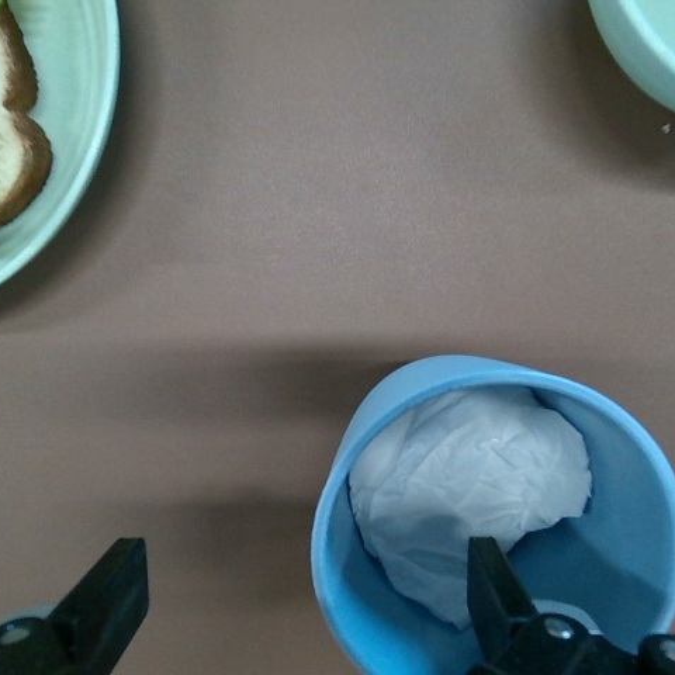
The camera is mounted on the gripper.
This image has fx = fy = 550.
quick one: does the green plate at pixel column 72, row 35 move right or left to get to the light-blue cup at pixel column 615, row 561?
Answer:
right
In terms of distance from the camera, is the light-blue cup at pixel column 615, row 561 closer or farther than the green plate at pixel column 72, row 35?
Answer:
closer
